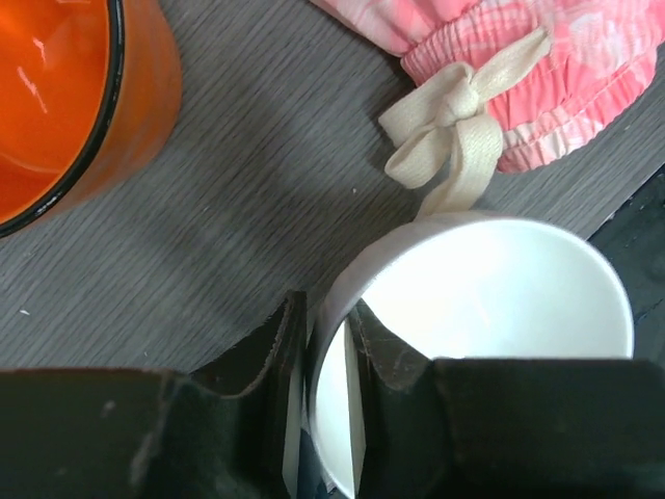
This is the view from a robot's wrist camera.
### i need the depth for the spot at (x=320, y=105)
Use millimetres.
164 mm

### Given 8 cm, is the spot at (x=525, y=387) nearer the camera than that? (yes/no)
Yes

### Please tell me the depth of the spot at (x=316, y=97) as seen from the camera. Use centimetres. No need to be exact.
16 cm

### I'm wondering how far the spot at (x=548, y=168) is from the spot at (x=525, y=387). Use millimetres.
187 mm

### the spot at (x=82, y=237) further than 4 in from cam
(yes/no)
Yes

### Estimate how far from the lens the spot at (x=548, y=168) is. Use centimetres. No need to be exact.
19 cm

